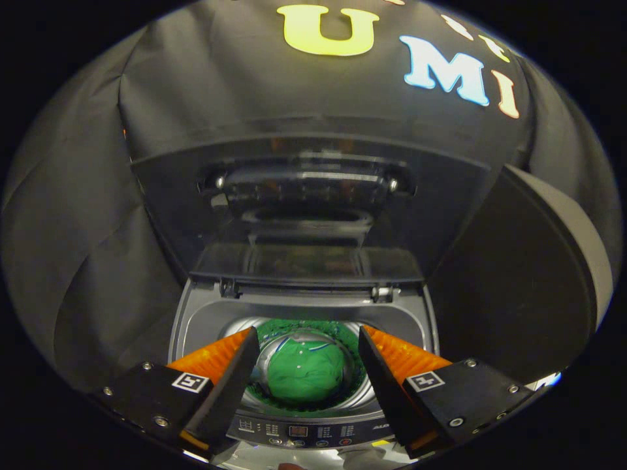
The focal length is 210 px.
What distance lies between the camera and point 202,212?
210 millimetres

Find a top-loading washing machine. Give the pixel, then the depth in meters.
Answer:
(187, 320), 0.248 meters

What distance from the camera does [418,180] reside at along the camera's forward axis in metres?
0.184

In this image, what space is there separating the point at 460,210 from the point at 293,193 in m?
0.189

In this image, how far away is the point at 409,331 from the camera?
27.0cm

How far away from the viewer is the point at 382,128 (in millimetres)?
597

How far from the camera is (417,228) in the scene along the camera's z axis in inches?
8.85

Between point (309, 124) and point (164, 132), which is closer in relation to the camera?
point (164, 132)

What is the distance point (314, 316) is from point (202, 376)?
0.780 feet

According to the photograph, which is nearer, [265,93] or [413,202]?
[413,202]

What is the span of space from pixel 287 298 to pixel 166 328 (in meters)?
0.712

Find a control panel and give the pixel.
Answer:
(298, 432)

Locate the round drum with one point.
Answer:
(272,356)

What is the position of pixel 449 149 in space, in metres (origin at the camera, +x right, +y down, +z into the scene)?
(0.506, -0.373, 0.624)

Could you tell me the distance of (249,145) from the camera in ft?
0.530

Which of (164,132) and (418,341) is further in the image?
(164,132)

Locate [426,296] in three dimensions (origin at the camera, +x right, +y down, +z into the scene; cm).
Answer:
(17.6, 10.7, 28.5)

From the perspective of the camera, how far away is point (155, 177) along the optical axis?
0.570 ft

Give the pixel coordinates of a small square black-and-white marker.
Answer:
(191, 382)

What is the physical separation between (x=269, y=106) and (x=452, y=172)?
1.819ft

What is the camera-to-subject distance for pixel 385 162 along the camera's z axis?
6.85 inches
